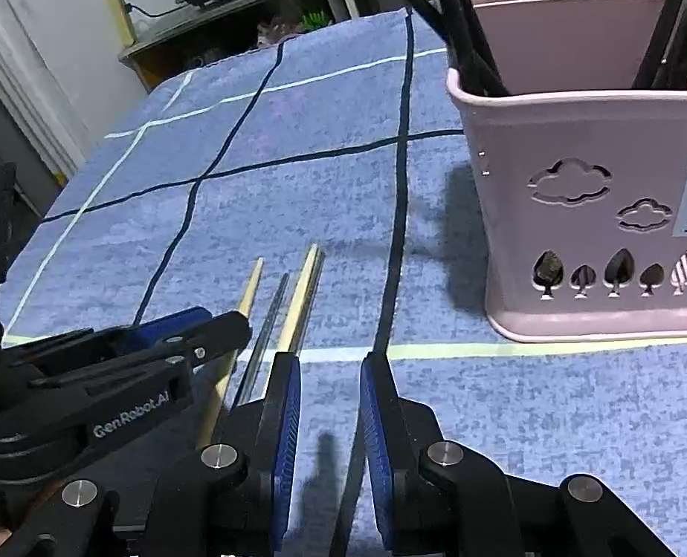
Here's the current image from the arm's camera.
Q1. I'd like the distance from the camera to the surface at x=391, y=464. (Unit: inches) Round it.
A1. approx. 3 in

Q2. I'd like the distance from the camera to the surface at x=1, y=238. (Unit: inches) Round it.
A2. approx. 4 in

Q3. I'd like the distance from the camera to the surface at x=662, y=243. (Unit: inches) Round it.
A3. approx. 5 in

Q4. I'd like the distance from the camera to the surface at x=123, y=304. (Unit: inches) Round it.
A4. approx. 11 in

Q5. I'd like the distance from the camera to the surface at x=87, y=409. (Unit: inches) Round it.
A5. approx. 5 in

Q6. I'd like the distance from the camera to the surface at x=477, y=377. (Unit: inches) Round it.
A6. approx. 7 in

